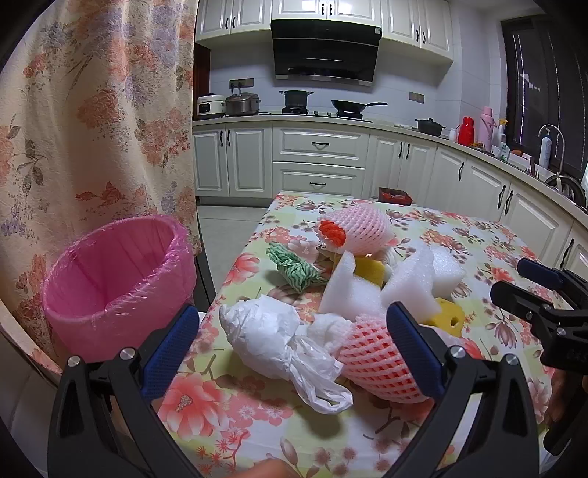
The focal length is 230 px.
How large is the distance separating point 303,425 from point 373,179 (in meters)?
1.767

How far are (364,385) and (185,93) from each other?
0.714 metres

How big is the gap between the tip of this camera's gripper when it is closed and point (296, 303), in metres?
0.159

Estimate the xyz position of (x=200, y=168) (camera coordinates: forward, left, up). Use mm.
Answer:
(1771, 793, 638)

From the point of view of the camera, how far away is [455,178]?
1.210 meters

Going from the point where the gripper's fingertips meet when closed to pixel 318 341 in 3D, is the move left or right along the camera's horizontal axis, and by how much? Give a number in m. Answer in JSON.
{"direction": "right", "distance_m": 0.024}

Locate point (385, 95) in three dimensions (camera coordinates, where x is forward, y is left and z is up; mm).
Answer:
(1703, -888, 1402)

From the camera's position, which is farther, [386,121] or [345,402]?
[386,121]

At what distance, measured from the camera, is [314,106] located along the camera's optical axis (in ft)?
6.093

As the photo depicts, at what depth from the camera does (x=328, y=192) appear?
1.773m

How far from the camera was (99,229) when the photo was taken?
0.284 metres

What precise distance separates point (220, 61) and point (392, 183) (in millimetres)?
2049

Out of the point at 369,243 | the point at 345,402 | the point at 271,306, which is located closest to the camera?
the point at 345,402

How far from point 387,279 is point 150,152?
52.3 centimetres

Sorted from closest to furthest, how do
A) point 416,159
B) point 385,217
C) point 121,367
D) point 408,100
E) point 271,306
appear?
1. point 121,367
2. point 271,306
3. point 385,217
4. point 416,159
5. point 408,100

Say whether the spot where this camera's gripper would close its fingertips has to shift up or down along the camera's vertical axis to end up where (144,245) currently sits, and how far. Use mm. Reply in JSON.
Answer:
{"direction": "up", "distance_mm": 28}

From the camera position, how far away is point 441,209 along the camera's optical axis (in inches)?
56.36

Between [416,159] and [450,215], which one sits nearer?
[450,215]

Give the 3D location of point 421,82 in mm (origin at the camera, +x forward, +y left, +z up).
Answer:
(1549, -1269, 1580)

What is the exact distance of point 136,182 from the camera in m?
0.343

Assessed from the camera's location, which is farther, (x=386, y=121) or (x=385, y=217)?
(x=386, y=121)

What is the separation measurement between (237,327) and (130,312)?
0.360ft

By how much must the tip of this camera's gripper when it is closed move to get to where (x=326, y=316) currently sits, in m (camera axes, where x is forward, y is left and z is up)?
(0.085, -0.033, -0.038)

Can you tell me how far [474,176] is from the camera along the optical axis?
0.986 m

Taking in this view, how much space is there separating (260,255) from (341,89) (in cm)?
206.2

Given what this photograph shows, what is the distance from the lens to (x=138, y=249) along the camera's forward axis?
34.2cm

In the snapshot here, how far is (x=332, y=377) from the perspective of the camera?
163mm
